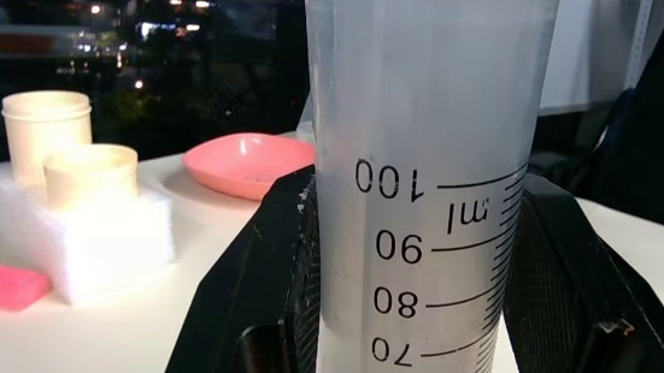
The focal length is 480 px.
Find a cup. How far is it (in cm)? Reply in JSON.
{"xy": [48, 122], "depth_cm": 35.2}
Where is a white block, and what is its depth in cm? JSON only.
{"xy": [93, 252], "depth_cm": 31.5}
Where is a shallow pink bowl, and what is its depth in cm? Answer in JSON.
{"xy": [238, 165], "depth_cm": 55.5}
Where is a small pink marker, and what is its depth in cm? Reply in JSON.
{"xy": [3, 288], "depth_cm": 31.4}
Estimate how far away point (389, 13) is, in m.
0.062
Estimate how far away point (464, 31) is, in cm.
6.2
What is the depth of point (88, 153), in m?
0.350
